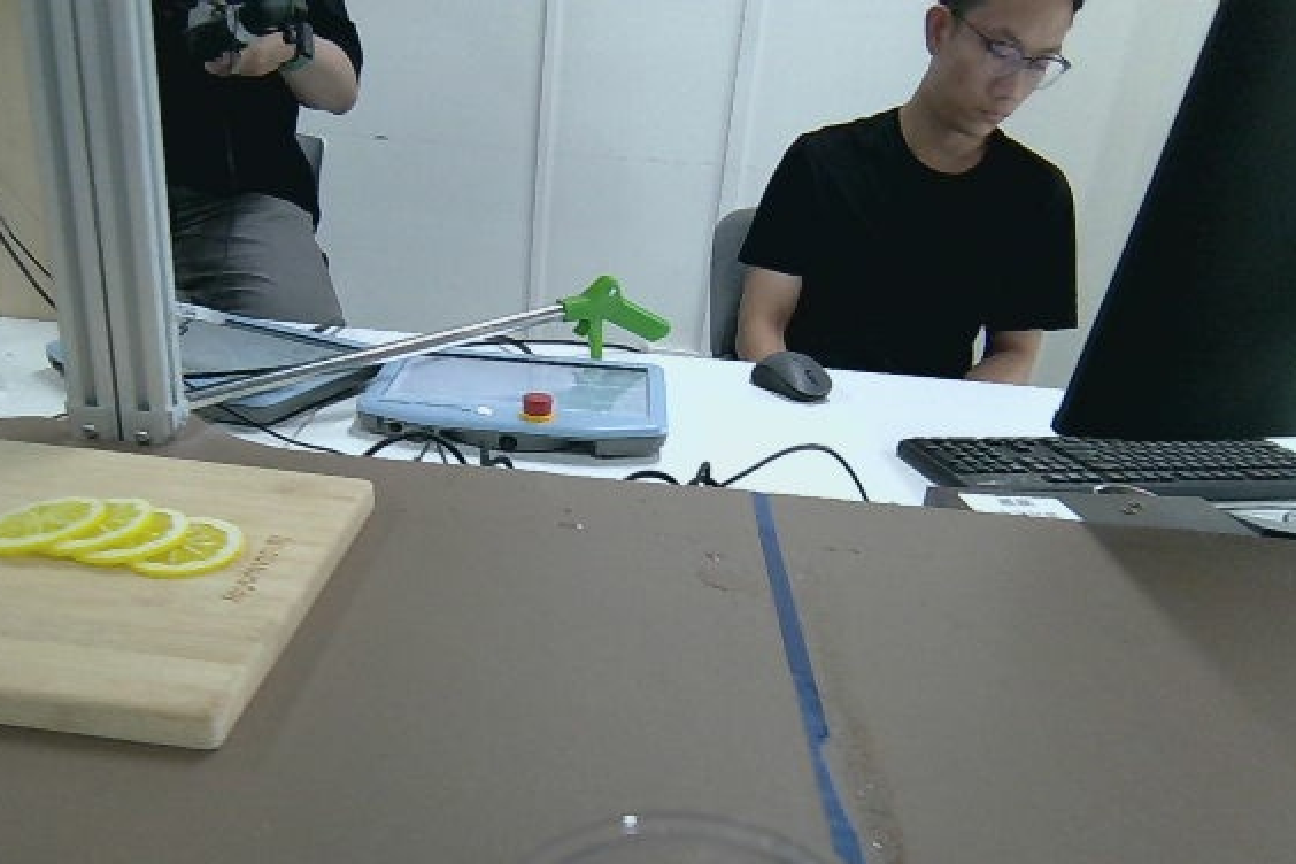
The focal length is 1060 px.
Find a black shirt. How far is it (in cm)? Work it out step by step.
Pixel: (911, 253)
Edges: (752, 228), (1075, 256)
Span in pixels = √((1075 - 752)² + (256 - 228)²) = 324 px
Actual span ≈ 49.0 cm
Distance = focal length · actual span / span in pixels = 1060 · 49.0 / 324 = 160.3 cm
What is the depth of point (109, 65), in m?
0.567
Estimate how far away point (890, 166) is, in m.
1.596
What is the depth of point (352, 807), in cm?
38.7
